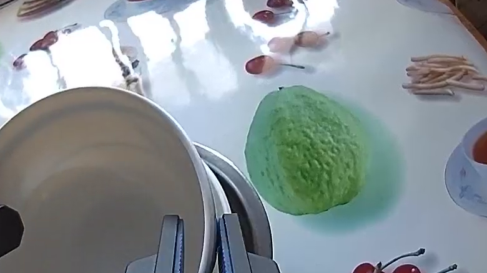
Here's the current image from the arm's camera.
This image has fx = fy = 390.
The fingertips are 7 cm off the table.
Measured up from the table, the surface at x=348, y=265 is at 0 cm.
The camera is 19 cm above the table.
